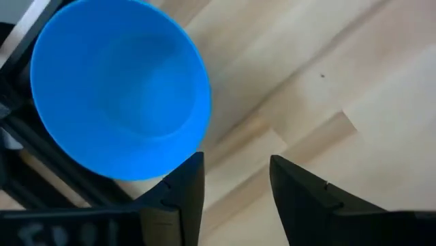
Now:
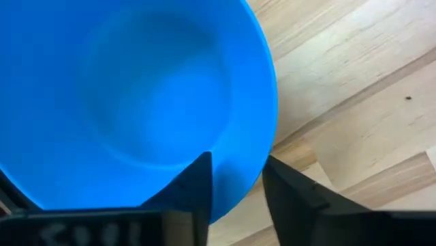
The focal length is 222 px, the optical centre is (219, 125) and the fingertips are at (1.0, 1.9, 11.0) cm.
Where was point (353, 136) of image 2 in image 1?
[292, 106]
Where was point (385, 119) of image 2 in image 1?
[310, 92]
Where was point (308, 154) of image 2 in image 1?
[264, 122]
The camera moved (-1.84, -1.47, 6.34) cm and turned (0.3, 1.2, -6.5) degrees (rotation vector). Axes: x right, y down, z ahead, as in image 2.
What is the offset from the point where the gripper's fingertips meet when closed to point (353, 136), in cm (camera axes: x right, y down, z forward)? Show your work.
Match in image 1: (292, 106)
Lens distortion: small
With the camera's turn undone = (292, 106) rotated by (-0.3, -1.2, 6.5) degrees = (288, 115)
Parallax in x = 288 - 353 = -65 px
Pixels from centre = 288 - 219 = 69 px
Depth = (focal length * move right - pixels from centre * move ahead) / parallax = (222 * (-1.84) - 69 * 6.34) / (-65) = (-408.48 - 437.46) / (-65) = -845.94 / (-65) = 13.0 cm
Right of the camera = (x - centre x) * depth / focal length = (353 - 219) * 13.0 / 222 = 7.8 cm
Down from the camera = (y - centre y) * depth / focal length = (136 - 125) * 13.0 / 222 = 0.6 cm
From the fingertips = (right, down, depth) - fingertips = (7.8, 0.6, 13.0) - (1.0, 1.9, 11.0) = (6.8, -1.3, 2.0) cm
Between the fingers? no
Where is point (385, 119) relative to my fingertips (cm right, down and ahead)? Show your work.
Match in image 1: (310, 92)
Lens distortion: small
With the camera's turn undone = (310, 92) rotated by (-0.3, -1.2, 6.5) degrees = (308, 104)
Parallax in x = 308 - 385 = -77 px
Pixels from centre = 308 - 219 = 89 px
Depth = (focal length * move right - pixels from centre * move ahead) / parallax = (222 * (-1.84) - 89 * 6.34) / (-77) = (-408.48 - 564.26) / (-77) = -972.74 / (-77) = 12.6 cm
Right of the camera = (x - centre x) * depth / focal length = (385 - 219) * 12.6 / 222 = 9.4 cm
Down from the camera = (y - centre y) * depth / focal length = (119 - 125) * 12.6 / 222 = -0.3 cm
From the fingertips = (right, down, depth) - fingertips = (9.4, -0.3, 12.6) - (1.0, 1.9, 11.0) = (8.4, -2.2, 1.6) cm
Between the fingers? no
